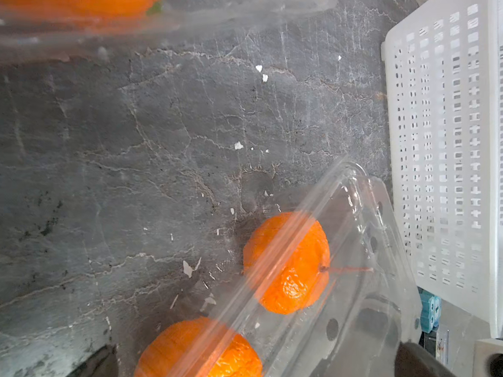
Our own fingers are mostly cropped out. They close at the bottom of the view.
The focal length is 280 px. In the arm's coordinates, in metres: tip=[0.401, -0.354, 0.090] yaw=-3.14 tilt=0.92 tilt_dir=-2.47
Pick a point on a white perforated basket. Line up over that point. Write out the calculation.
White perforated basket: at (451, 51)
Spot straight below the gripper: (160, 316)
Offset right in the picture: about 0.230 m
Offset up in the picture: about 0.188 m
Picture right, in the arm's axes = (cos(yaw), sin(yaw)) = (cos(-3.14), sin(-3.14)) = (-1.000, -0.002)
Picture up, in the arm's axes = (-sin(yaw), cos(yaw)) = (0.002, -1.000)
Move = offset right * picture right + offset up * picture up = 0.230 * (-1.000, -0.002) + 0.188 * (0.002, -1.000) = (-0.230, -0.188) m
Target = tip + move = (0.401, -0.354) + (-0.230, -0.188) = (0.171, -0.542) m
Distance to move = sqrt((-0.230)^2 + (-0.188)^2) = 0.297 m
Lined up before moving (within 0.02 m)? 0.297 >= 0.02, so no
